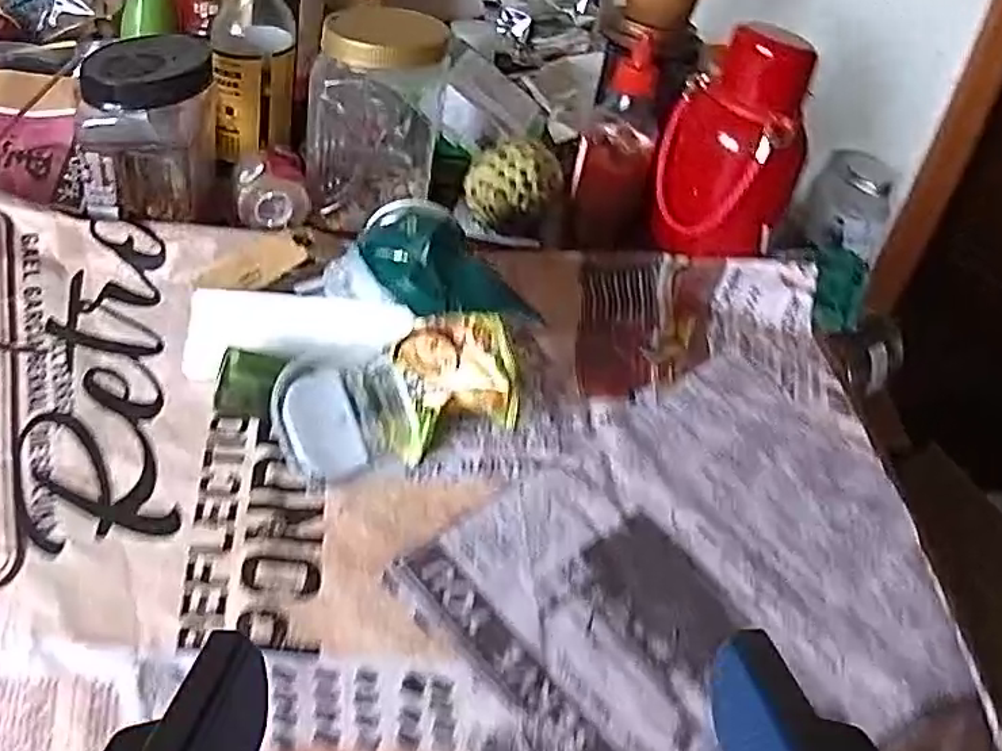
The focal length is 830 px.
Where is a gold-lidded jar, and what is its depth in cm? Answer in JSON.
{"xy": [375, 112], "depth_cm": 53.0}
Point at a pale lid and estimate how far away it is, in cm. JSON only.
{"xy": [335, 417], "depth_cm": 43.7}
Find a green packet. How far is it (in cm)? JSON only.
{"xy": [249, 383], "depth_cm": 43.7}
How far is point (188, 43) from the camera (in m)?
0.484
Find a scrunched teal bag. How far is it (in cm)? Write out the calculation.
Position in the image: (423, 255)
Endpoints: (406, 308), (473, 250)
Span in the image = sqrt((473 - 406)^2 + (308 - 250)^2) = 89 px
Actual span: about 4.7 cm
Depth = focal length * actual span / span in the image = 830 * 4.7 / 89 = 43.8 cm
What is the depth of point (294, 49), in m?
0.569
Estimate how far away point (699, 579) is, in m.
0.428
